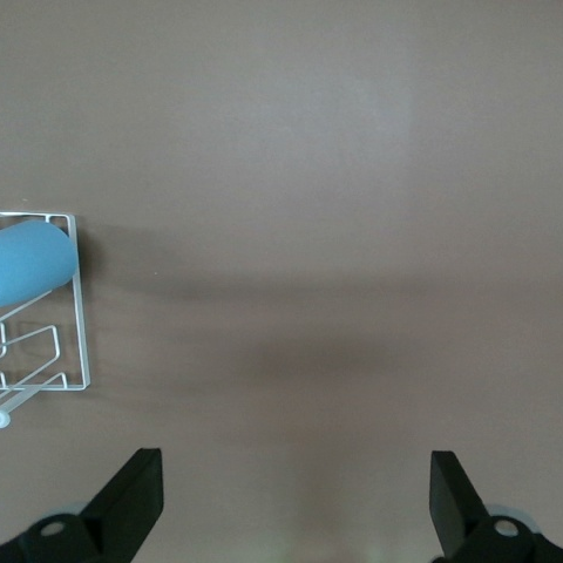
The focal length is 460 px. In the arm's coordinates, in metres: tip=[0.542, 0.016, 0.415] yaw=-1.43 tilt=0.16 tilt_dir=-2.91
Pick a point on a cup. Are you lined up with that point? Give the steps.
Cup: at (11, 266)
Spot straight below the gripper: (313, 255)
Gap right in the picture ≈ -0.284 m
Gap up in the picture ≈ 0.020 m (as if seen from straight overhead; perspective puts the point's pixel below the landing spot)
Picture right, in the arm's axes = (cos(yaw), sin(yaw)) = (cos(-1.43), sin(-1.43)) = (0.140, -0.990)
Picture up, in the arm's axes = (-sin(yaw), cos(yaw)) = (0.990, 0.140)
Move = gap right × picture right + gap up × picture up = -0.284 × (0.140, -0.990) + 0.020 × (0.990, 0.140) = (-0.020, 0.284) m
New position = tip + move = (0.542, 0.016) + (-0.020, 0.284) = (0.522, 0.300) m
Length of the move = √((-0.020)² + 0.284²) = 0.285 m
Lined up (within 0.02 m)? 0.285 ≥ 0.02, so no
